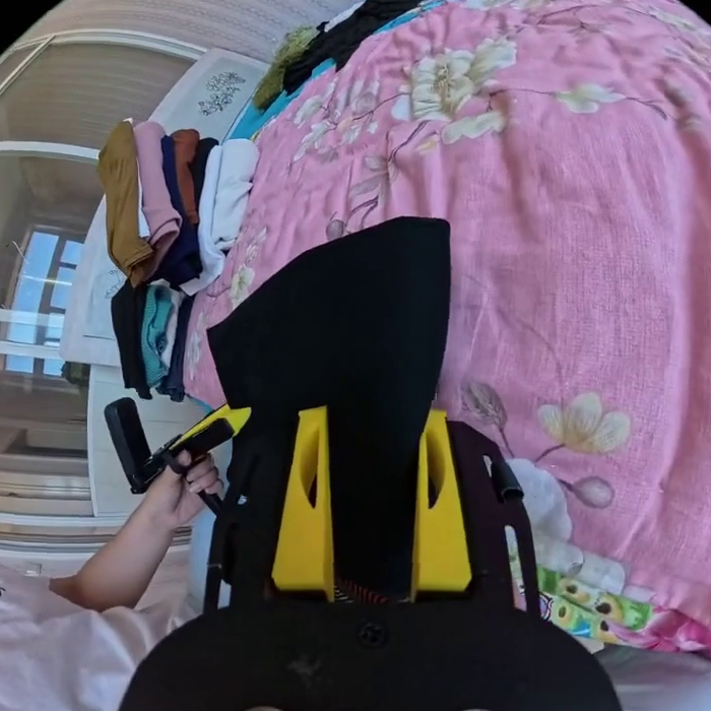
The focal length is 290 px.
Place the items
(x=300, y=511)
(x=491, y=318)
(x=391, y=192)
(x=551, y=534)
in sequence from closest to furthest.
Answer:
(x=300, y=511)
(x=551, y=534)
(x=491, y=318)
(x=391, y=192)

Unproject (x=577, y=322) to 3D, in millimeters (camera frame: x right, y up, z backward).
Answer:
(95, 19, -102)

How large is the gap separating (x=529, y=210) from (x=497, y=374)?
9.0cm

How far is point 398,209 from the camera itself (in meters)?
0.20

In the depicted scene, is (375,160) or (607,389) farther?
(375,160)

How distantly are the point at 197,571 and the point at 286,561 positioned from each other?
0.39m

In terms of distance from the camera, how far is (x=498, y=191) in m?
0.14

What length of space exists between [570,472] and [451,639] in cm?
9.5

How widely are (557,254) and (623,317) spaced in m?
0.04

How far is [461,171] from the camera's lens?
0.16m

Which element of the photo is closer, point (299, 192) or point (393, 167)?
point (393, 167)

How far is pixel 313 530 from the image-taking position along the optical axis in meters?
0.06

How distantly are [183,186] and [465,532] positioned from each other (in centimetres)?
64.1

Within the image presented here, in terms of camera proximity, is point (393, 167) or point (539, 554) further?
point (393, 167)

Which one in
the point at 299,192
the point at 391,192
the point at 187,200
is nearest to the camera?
the point at 391,192

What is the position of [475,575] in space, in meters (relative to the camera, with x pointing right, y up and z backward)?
(0.028, -0.050, -0.049)

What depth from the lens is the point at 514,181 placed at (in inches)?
5.25

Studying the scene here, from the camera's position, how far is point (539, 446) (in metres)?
0.10

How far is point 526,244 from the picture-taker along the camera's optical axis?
12.6 cm

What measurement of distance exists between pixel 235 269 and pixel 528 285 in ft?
1.46

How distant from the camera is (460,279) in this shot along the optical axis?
154 millimetres

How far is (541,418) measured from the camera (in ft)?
0.35

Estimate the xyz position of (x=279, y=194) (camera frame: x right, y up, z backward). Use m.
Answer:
(-0.116, 0.249, -0.403)
